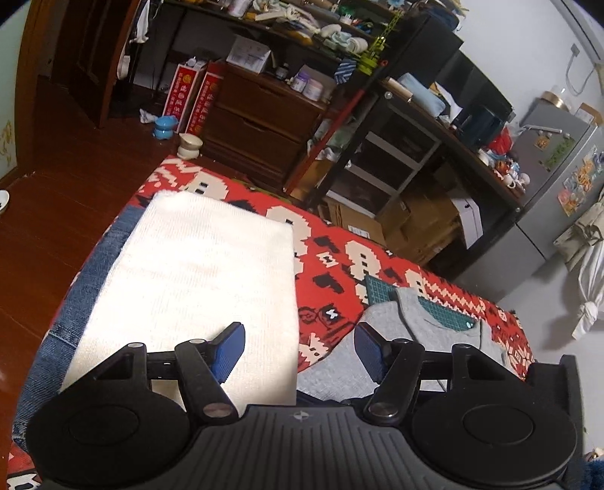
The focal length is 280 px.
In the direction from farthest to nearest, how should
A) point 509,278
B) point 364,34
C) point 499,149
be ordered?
1. point 509,278
2. point 499,149
3. point 364,34

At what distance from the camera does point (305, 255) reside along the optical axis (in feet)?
1.217

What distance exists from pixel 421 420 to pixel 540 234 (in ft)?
5.899

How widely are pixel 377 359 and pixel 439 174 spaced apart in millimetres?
1583

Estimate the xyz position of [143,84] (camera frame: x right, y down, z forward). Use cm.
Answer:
(-105.5, -118.9, 136.2)

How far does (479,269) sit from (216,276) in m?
1.689

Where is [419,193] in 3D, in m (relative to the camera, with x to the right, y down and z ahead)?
(0.689, -0.406, 1.511)

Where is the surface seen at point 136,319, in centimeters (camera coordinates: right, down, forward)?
(-9.7, 3.3, 14.2)

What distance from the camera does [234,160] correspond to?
51.77 inches

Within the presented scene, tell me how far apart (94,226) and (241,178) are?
0.735m

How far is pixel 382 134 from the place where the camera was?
4.480ft

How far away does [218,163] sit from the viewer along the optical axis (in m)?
1.312

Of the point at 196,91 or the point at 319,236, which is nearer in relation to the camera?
the point at 319,236

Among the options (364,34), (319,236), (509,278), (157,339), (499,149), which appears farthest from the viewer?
(509,278)

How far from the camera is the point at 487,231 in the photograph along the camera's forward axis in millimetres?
1343

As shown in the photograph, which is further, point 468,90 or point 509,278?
point 509,278

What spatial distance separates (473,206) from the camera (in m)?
1.244

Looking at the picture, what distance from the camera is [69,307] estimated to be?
0.155 m

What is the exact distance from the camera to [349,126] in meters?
1.144

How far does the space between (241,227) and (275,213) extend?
0.171 meters

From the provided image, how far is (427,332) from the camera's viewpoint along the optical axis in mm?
373

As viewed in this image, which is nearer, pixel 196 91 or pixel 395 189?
pixel 196 91

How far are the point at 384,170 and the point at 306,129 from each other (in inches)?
22.12
